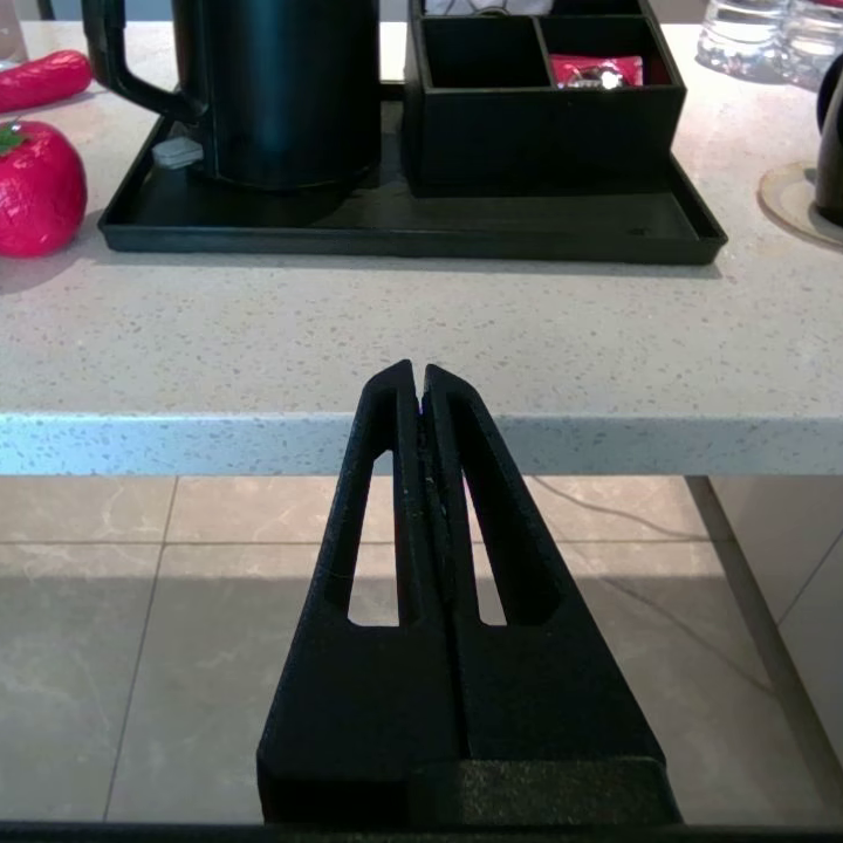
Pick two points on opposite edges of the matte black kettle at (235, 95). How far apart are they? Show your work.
Actual span ≈ 16.6 cm
Edges: (120, 95), (378, 95)
Span in the image = 378 - 120 = 258 px
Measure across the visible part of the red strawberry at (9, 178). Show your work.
Actual span ≈ 7.0 cm
Edges: (9, 123), (9, 255)
Span in the image = 255 - 123 = 132 px
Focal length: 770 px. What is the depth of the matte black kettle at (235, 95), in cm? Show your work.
Distance from the camera = focal length · actual span / span in the image = 770 · 16.6 / 258 = 49.5 cm
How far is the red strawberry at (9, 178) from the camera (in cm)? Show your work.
Distance from the camera = focal length · actual span / span in the image = 770 · 7.0 / 132 = 40.8 cm
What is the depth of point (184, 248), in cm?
44.5
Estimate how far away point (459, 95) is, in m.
0.475
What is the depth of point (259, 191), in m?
0.512
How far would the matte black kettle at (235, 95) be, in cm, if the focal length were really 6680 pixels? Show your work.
Distance from the camera = focal length · actual span / span in the image = 6680 · 16.6 / 258 = 429.8 cm
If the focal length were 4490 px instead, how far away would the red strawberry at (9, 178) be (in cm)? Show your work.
Distance from the camera = focal length · actual span / span in the image = 4490 · 7.0 / 132 = 238.1 cm
